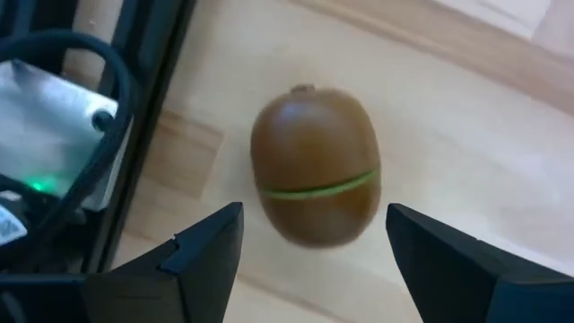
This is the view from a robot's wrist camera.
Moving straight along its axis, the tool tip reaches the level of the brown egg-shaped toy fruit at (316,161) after two centimetres.
